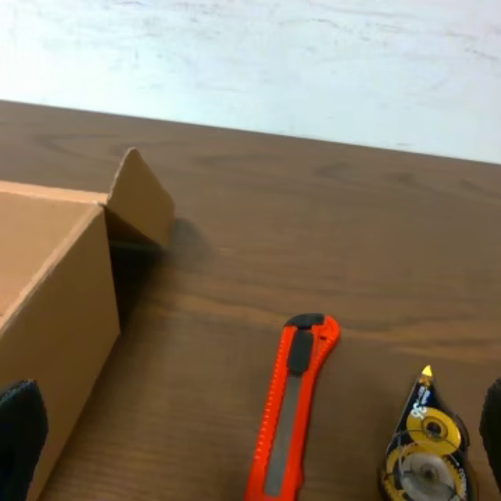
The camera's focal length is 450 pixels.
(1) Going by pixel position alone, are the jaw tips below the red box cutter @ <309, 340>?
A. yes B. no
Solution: A
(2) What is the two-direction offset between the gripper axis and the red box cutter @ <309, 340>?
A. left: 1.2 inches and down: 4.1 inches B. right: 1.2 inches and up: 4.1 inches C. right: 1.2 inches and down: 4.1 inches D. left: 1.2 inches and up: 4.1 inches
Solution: C
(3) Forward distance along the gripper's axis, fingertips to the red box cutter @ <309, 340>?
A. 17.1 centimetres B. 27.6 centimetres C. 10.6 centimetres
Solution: A
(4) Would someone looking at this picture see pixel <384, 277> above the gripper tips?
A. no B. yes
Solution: B
